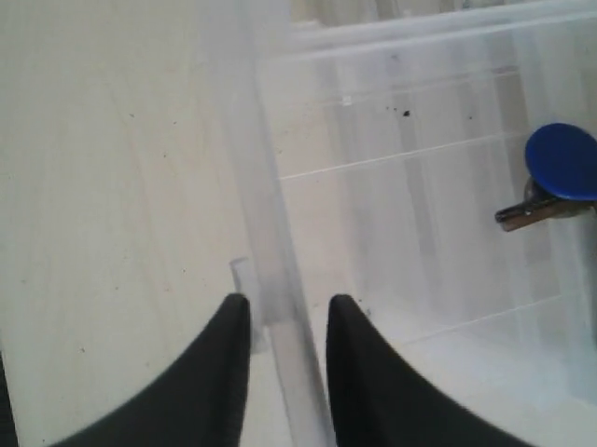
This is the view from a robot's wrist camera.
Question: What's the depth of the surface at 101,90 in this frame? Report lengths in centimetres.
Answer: It's roughly 27.4 cm from the lens.

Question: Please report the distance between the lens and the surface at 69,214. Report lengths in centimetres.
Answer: 26.7 cm, roughly.

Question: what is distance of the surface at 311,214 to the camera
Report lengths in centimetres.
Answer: That's 31.5 cm.

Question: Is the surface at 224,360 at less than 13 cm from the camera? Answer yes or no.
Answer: Yes.

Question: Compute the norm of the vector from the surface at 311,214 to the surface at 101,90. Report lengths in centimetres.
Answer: roughly 15.1 cm

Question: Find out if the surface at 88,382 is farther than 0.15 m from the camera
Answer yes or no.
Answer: Yes.

